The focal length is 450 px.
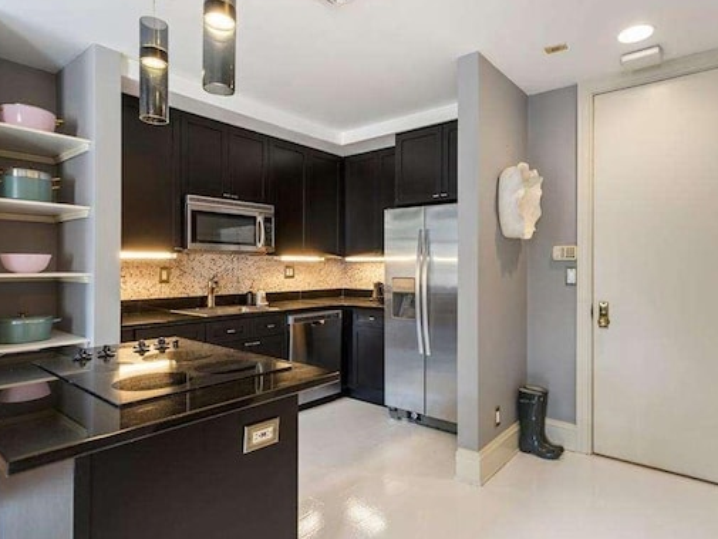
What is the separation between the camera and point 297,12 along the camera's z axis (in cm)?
231

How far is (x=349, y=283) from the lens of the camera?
5174 millimetres

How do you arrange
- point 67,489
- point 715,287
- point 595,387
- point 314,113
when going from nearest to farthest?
point 67,489 → point 715,287 → point 595,387 → point 314,113

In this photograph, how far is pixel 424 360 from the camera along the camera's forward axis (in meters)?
3.53

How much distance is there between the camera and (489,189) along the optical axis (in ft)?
9.00

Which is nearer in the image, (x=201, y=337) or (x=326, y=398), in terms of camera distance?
(x=201, y=337)

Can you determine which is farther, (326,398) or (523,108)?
(326,398)

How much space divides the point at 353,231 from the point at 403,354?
4.91ft

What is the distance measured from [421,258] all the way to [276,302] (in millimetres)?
1753

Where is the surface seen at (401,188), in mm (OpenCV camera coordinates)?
(363, -671, 3714)

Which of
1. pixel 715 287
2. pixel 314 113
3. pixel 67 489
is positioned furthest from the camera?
pixel 314 113

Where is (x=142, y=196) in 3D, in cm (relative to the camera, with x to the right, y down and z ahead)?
(-153, -51, 333)

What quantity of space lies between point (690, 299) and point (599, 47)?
159cm

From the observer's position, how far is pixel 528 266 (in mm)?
3247

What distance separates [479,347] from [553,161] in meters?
1.49

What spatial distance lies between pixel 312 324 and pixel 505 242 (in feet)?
6.18

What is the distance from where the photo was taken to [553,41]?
248 centimetres

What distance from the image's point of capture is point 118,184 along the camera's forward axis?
2.87 meters

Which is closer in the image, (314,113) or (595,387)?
(595,387)

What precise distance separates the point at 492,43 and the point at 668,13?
874mm

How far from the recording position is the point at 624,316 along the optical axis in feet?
9.23

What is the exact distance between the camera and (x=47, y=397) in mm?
1304

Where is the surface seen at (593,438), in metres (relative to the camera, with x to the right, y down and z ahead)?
(1.61, 1.16, 2.94)
